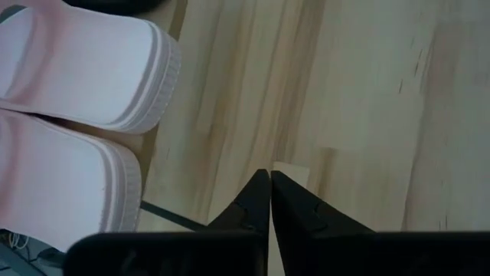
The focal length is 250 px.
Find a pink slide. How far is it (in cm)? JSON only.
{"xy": [70, 177], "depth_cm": 16.3}
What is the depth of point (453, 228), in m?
0.214
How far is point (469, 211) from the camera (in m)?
0.211
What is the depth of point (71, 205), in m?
0.159
